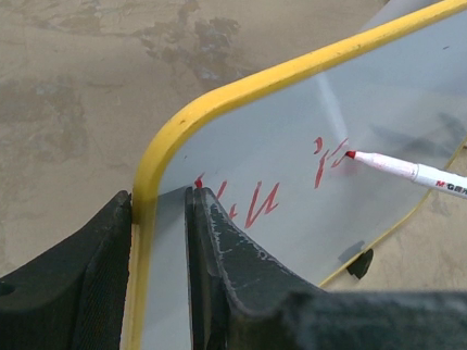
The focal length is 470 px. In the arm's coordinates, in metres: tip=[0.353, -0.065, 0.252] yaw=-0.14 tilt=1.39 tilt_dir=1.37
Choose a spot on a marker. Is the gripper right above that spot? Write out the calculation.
Marker: pixel (421, 174)
Spot straight below the gripper: (165, 196)
Error right in the picture ≈ 0.134 m
Error up in the picture ≈ 0.037 m
Picture right, in the arm's axes = (cos(yaw), sin(yaw)) = (cos(-0.14), sin(-0.14)) = (0.990, -0.140)
Picture up, in the arm's axes = (-sin(yaw), cos(yaw)) = (0.140, 0.990)
Move = error right × picture right + error up × picture up = 0.134 × (0.990, -0.140) + 0.037 × (0.140, 0.990) = (0.138, 0.018) m
New position = tip + move = (0.353, -0.065) + (0.138, 0.018) = (0.491, -0.047) m
Distance to move = √(0.138² + 0.018²) = 0.139 m
Lined up (within 0.02 m)? 0.139 ≥ 0.02, so no
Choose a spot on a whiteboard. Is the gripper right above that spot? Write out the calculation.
Whiteboard: pixel (389, 94)
Spot straight below the gripper: (165, 196)
Error right in the picture ≈ 0.107 m
Error up in the picture ≈ 0.066 m
Picture right, in the arm's axes = (cos(yaw), sin(yaw)) = (cos(-0.14), sin(-0.14)) = (0.990, -0.140)
Picture up, in the arm's axes = (-sin(yaw), cos(yaw)) = (0.140, 0.990)
Move = error right × picture right + error up × picture up = 0.107 × (0.990, -0.140) + 0.066 × (0.140, 0.990) = (0.115, 0.050) m
New position = tip + move = (0.353, -0.065) + (0.115, 0.050) = (0.468, -0.015) m
Distance to move = √(0.115² + 0.050²) = 0.125 m
Lined up (within 0.02 m)? 0.125 ≥ 0.02, so no
